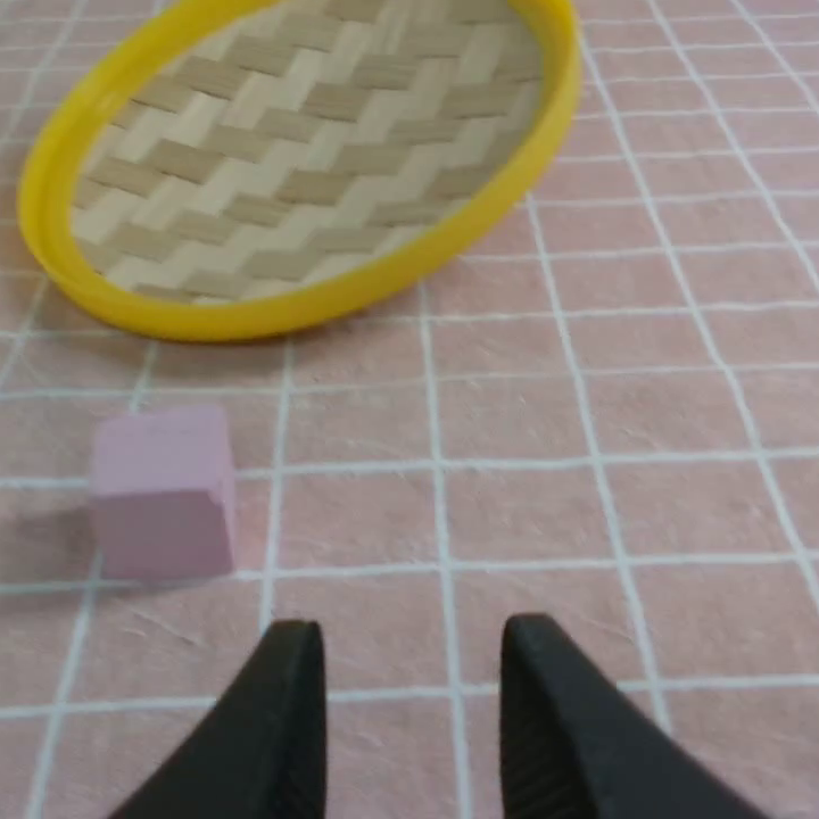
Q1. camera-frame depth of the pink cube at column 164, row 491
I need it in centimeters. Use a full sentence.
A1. The pink cube at column 164, row 491 lies at roughly 25.5 cm from the camera.

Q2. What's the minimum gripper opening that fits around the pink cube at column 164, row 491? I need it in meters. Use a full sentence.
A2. To grasp the pink cube at column 164, row 491, the gripper must open about 0.034 m.

